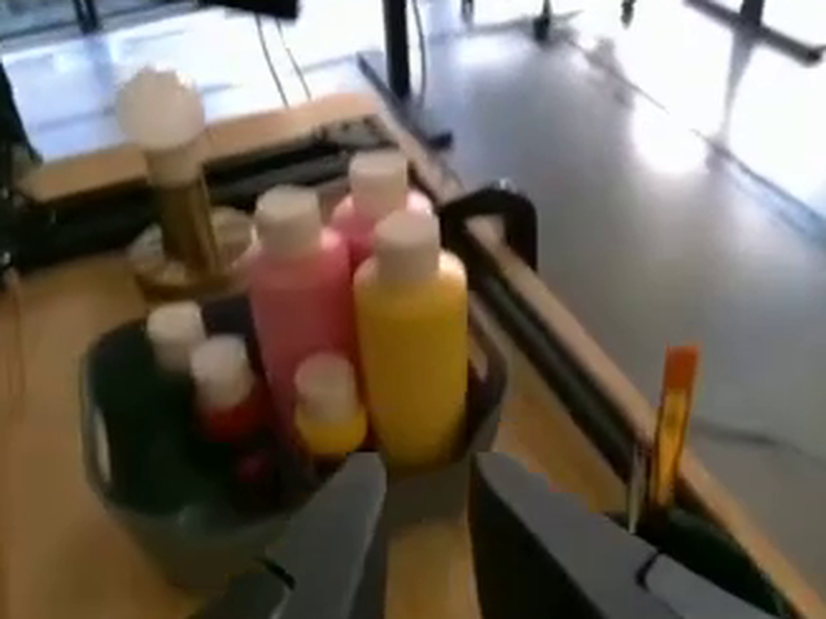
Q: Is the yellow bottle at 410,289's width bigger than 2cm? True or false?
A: true
